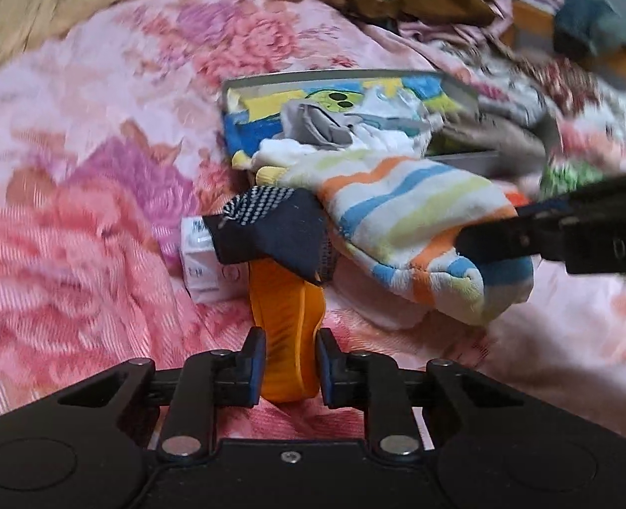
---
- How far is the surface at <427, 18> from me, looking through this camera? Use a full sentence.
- By my estimate, the surface at <427, 18> is 618 mm from the camera.
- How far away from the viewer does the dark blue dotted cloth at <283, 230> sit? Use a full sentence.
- The camera depth at the dark blue dotted cloth at <283, 230> is 179 mm.
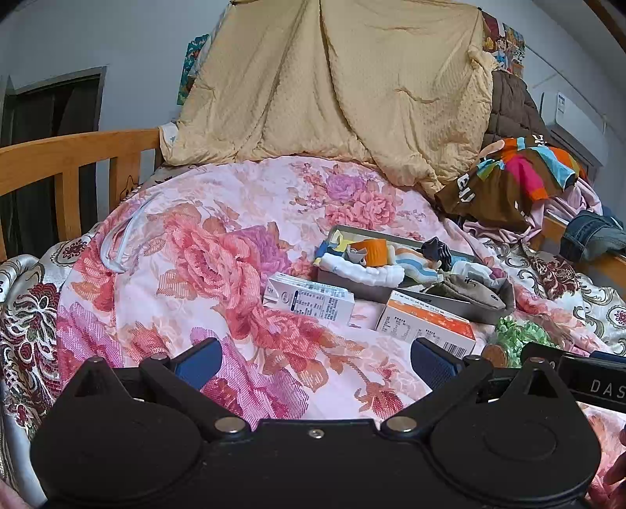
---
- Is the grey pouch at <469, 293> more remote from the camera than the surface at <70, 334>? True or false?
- True.
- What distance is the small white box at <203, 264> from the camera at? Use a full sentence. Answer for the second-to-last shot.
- The distance between the lens and the small white box at <203, 264> is 213 mm.
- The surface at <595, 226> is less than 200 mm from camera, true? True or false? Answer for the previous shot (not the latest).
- True.
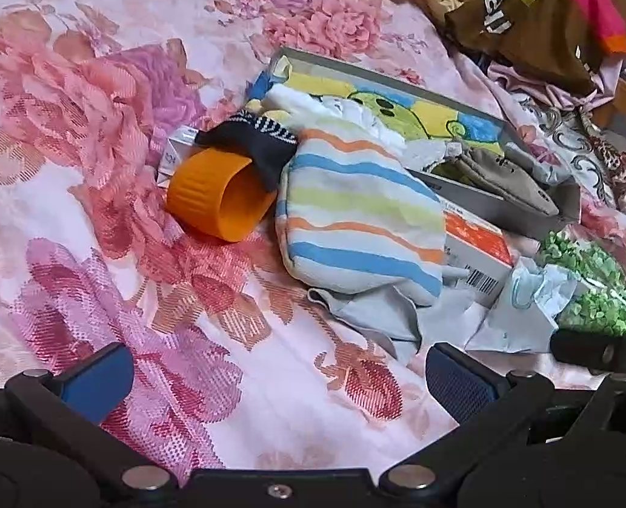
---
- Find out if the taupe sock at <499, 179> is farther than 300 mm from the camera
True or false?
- True.
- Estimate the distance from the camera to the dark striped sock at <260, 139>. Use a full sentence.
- Measured from the camera, the dark striped sock at <260, 139> is 267 mm away.
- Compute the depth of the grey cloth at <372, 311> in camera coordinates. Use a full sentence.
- The distance between the lens and the grey cloth at <372, 311> is 262 mm.
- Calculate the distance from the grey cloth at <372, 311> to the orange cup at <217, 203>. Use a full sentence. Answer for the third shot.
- The actual distance between the grey cloth at <372, 311> and the orange cup at <217, 203> is close to 108 mm.
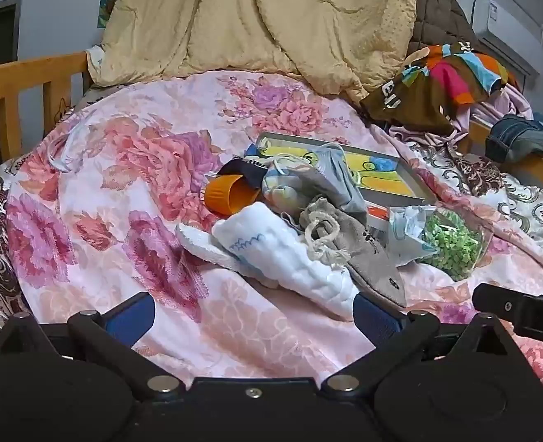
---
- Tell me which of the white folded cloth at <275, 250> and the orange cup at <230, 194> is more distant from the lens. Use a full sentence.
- Of the white folded cloth at <275, 250> and the orange cup at <230, 194>, the camera is farther from the orange cup.
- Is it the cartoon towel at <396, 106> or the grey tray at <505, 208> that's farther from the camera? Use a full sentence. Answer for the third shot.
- Looking at the cartoon towel at <396, 106> and the grey tray at <505, 208>, the one further back is the cartoon towel.
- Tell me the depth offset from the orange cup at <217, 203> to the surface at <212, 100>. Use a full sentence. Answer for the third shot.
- From the camera, the surface at <212, 100> is more distant than the orange cup at <217, 203> by 168 mm.
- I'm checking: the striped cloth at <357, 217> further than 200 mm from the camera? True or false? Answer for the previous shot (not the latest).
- True.
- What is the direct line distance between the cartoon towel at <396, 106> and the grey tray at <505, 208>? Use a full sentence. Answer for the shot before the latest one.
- From the cartoon towel at <396, 106> to the grey tray at <505, 208> it is 248 mm.
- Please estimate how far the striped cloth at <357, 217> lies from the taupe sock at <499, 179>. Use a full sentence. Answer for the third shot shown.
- The direct distance between the striped cloth at <357, 217> and the taupe sock at <499, 179> works out to 233 mm.
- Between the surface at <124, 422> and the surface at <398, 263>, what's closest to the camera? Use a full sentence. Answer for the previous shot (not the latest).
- Out of the surface at <124, 422> and the surface at <398, 263>, closest to the camera is the surface at <124, 422>.
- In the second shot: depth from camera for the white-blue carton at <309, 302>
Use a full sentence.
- The estimated depth of the white-blue carton at <309, 302> from the camera is 366 mm.
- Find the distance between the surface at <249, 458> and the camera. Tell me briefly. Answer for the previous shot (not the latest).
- The camera depth at the surface at <249, 458> is 172 mm.
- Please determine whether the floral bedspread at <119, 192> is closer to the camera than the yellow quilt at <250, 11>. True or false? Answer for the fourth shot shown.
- True.
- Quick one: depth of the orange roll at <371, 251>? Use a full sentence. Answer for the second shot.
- The orange roll at <371, 251> lies at roughly 439 mm from the camera.
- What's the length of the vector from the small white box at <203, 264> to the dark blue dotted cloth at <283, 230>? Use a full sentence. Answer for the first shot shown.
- The vector from the small white box at <203, 264> to the dark blue dotted cloth at <283, 230> has a length of 63 mm.
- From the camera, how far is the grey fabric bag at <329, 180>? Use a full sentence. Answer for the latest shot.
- Measured from the camera, the grey fabric bag at <329, 180> is 303 mm away.
